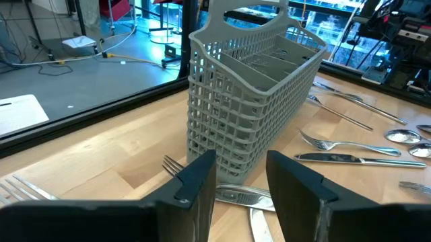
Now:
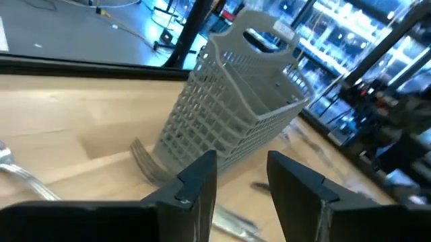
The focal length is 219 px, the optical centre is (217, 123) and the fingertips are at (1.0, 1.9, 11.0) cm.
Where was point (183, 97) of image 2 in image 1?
[192, 102]
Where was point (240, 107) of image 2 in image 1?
[244, 91]
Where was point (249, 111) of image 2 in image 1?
[254, 90]
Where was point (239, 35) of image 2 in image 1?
[220, 21]
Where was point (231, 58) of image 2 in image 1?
[224, 46]
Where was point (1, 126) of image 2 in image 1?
[56, 186]
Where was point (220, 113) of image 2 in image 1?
[230, 104]
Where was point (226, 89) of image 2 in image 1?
[226, 79]
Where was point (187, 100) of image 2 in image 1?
[197, 104]
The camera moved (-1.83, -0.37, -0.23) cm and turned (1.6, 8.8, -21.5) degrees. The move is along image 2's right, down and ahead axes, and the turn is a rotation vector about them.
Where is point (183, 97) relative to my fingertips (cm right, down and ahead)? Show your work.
In image 1: (192, 102)
Lens distortion: small
With the camera's turn undone = (192, 102) rotated by (-1.6, -8.8, 21.5) degrees = (167, 93)
Shift in x = 167 - 183 = -16 px
Pixels from centre = 167 - 217 = -50 px
Depth = (focal length × move right - pixels from centre × move ahead) / shift = (219 × (-1.83) - (-50) × (-0.23)) / (-16) = (-400.77 - 11.5) / (-16) = -412.27 / (-16) = 25.8 cm
Right of the camera = (x - centre x) × depth / focal length = (183 - 217) × 25.8 / 219 = -4.0 cm
Down from the camera = (y - centre y) × depth / focal length = (97 - 123) × 25.8 / 219 = -3.1 cm
Offset = (right, down, depth) - fingertips = (-4.0, -3.1, 25.8) - (1.0, 1.9, 11.0) = (-5.0, -5.0, 14.8) cm
Between the fingers? no
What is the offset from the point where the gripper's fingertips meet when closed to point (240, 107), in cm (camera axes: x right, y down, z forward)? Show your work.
In image 1: (244, 91)
Lens distortion: small
With the camera's turn undone = (244, 91) rotated by (-1.6, -8.8, 21.5) degrees = (220, 103)
Shift in x = 220 - 240 = -20 px
Pixels from centre = 220 - 217 = 3 px
Depth = (focal length × move right - pixels from centre × move ahead) / shift = (219 × (-1.83) - 3 × (-0.23)) / (-20) = (-400.77 - (-0.69)) / (-20) = -400.08 / (-20) = 20.0 cm
Right of the camera = (x - centre x) × depth / focal length = (240 - 217) × 20.0 / 219 = 2.1 cm
Down from the camera = (y - centre y) × depth / focal length = (107 - 123) × 20.0 / 219 = -1.5 cm
Offset = (right, down, depth) - fingertips = (2.1, -1.5, 20.0) - (1.0, 1.9, 11.0) = (1.1, -3.4, 9.0) cm
Between the fingers? no
